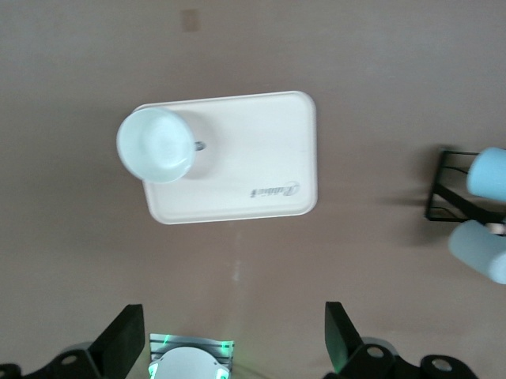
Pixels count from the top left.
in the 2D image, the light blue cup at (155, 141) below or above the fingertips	above
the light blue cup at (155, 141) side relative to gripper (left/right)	left
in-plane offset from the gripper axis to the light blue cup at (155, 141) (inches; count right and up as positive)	[-6, 5]
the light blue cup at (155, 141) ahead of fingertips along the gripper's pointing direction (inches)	14
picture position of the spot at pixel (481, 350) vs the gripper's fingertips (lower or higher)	lower
